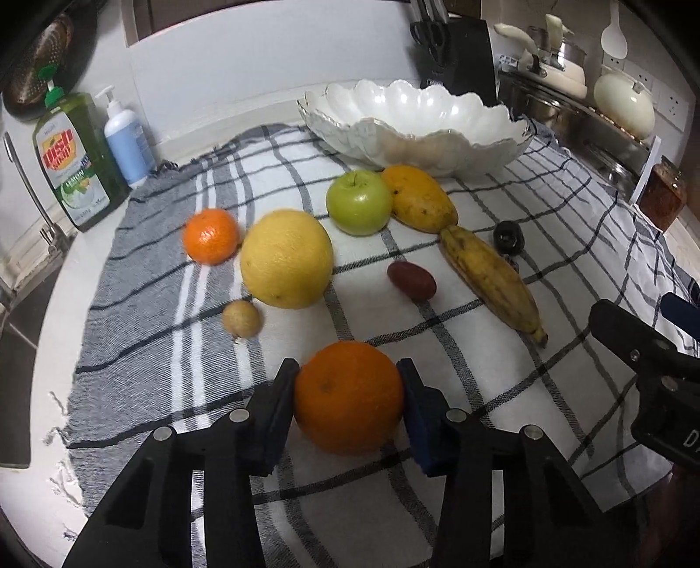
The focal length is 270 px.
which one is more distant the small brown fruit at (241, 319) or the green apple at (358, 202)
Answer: The green apple.
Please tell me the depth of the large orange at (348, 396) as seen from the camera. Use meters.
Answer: About 0.089 metres.
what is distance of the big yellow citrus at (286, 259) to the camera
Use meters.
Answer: About 0.130 metres.
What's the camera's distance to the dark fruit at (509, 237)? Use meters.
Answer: About 0.175 metres.
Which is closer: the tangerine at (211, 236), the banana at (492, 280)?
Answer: The banana.
